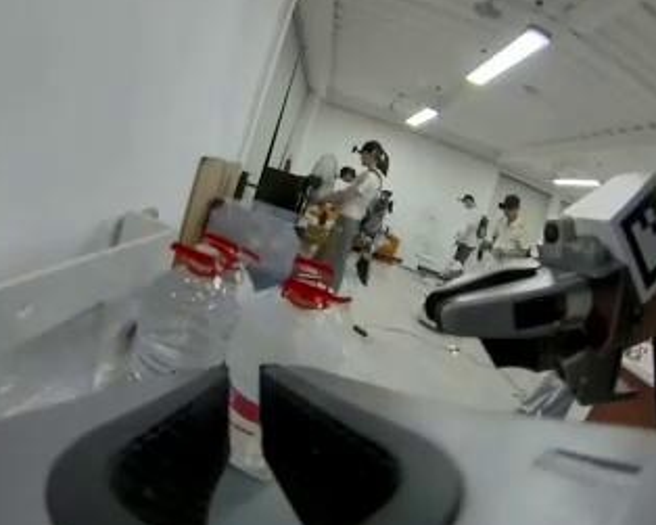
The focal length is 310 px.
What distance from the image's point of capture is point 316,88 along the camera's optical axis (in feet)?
15.314

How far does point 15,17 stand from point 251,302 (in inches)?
29.07

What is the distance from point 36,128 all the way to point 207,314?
1.752ft

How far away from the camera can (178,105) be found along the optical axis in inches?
34.90

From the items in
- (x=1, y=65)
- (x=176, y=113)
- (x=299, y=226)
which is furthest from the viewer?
(x=299, y=226)

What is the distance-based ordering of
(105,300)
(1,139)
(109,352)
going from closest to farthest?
(1,139)
(105,300)
(109,352)

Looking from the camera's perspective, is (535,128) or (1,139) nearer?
(1,139)

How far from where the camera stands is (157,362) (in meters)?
0.656

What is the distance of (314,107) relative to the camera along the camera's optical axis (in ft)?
16.091

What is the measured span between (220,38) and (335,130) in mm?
4636

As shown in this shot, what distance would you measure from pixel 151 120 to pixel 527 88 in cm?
369.8

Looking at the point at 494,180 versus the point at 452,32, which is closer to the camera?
the point at 452,32

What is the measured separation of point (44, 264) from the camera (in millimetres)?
547

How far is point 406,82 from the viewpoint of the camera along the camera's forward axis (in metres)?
3.847

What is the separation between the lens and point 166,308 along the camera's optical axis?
641 mm

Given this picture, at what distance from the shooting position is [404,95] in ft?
14.182

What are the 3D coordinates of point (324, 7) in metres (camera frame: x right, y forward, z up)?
(0.088, 2.334, 2.260)

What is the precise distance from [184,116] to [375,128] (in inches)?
198.84

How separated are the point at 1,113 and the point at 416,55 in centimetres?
372.0

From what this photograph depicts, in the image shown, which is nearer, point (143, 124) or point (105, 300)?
point (105, 300)

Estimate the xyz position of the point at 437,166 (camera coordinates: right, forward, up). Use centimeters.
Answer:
(206.6, 573.2, 171.1)

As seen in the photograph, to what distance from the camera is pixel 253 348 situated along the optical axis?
26.82 inches

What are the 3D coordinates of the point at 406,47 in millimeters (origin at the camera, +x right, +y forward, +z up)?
(928, 2931, 2203)
